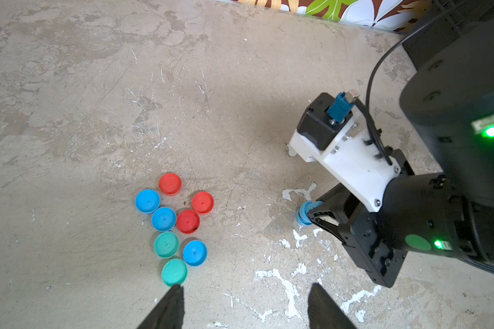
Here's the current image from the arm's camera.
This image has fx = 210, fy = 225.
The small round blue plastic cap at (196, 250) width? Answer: I'd say 2.6 centimeters.
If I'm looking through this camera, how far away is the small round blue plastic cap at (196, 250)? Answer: 23.5 centimeters.
